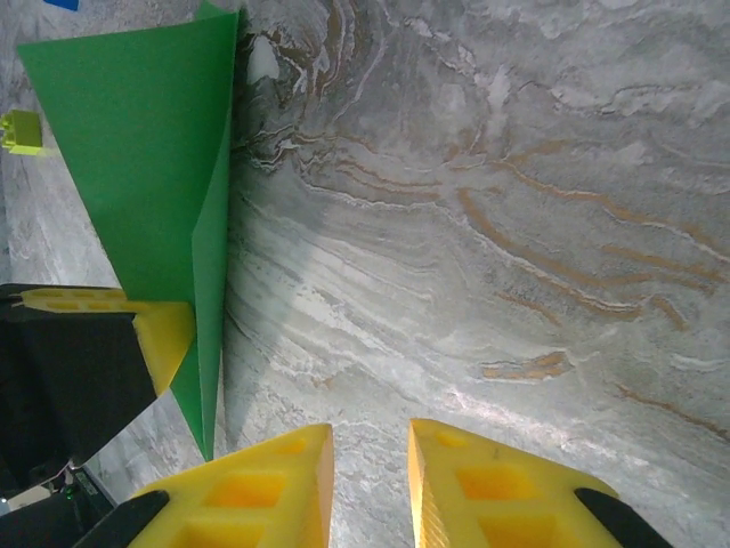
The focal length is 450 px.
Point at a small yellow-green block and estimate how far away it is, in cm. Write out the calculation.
Location: (21, 125)
Opposite edges: (21, 111), (21, 153)
Apparent span = 153 − 111 = 42 px
Actual span ≈ 3.6 cm
Distance from the camera = focal length × actual span ÷ apparent span = 450 × 3.6 ÷ 42 = 38.6 cm
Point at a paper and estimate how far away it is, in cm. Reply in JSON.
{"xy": [135, 103], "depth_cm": 16.6}
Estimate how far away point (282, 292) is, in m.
0.181
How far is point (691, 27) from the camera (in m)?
0.086
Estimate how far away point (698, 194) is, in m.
0.087
